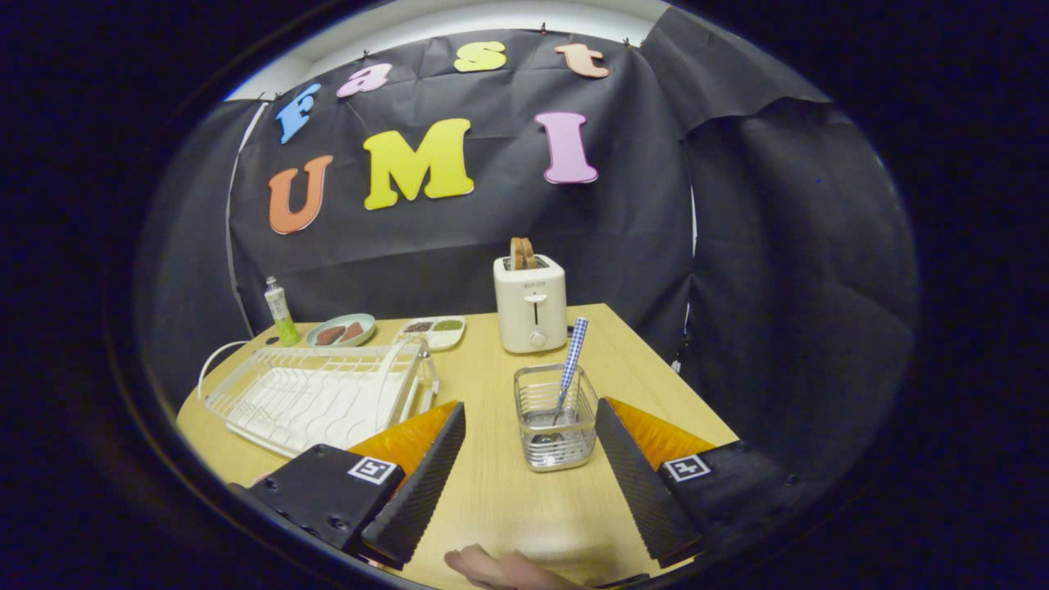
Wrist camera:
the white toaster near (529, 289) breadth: 115 mm
